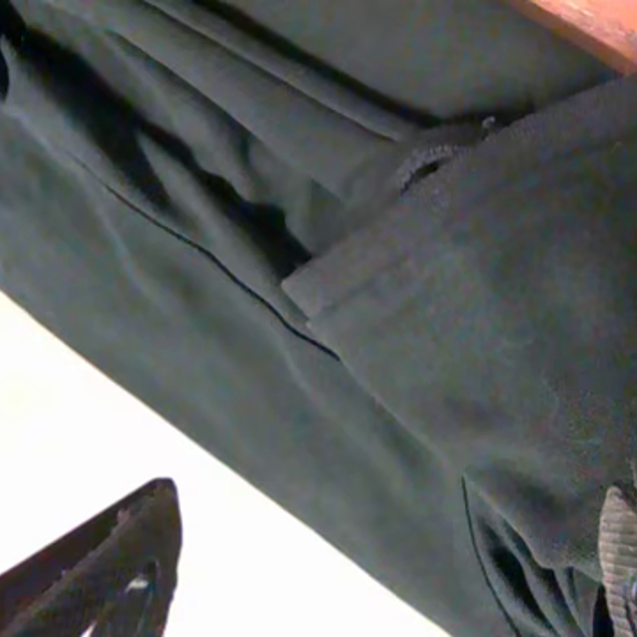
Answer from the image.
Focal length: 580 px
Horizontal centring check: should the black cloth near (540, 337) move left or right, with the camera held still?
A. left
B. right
A. left
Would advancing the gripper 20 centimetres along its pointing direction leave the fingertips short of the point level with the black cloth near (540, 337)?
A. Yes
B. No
B. No
